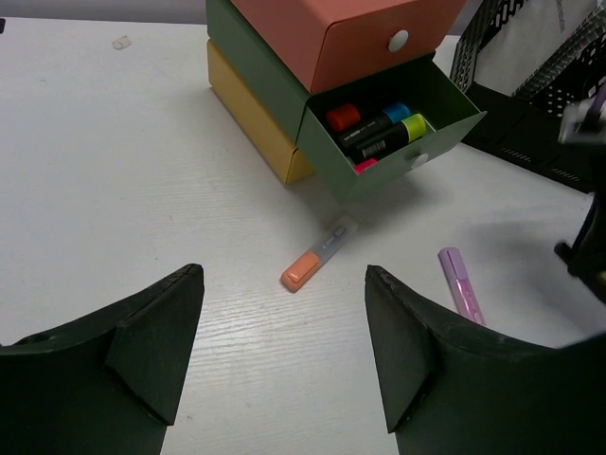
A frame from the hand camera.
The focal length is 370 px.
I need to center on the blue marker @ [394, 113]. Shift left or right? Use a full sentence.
To line up with the blue marker @ [394, 113], the gripper must shift right.

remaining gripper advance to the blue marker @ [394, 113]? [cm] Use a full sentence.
Ignoring sideways offset, the blue marker @ [394, 113] is ahead of the fingertips along the approach axis by 29.8 cm.

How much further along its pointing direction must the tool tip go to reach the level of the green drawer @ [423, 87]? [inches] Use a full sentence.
Counting only the direction the gripper points, the green drawer @ [423, 87] is ahead of the jaw tips by 13.1 in.

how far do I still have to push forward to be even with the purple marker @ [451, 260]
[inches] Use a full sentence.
The forward distance from the fingertips along the approach axis to the purple marker @ [451, 260] is 6.9 in.

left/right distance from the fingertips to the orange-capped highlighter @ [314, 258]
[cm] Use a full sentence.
The lateral shift required before the jaws line up with the orange-capped highlighter @ [314, 258] is 2.5 cm to the right.

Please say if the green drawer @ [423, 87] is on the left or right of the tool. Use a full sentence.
In the photo, the green drawer @ [423, 87] is found to the right of the gripper.

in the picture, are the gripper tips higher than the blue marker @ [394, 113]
No.

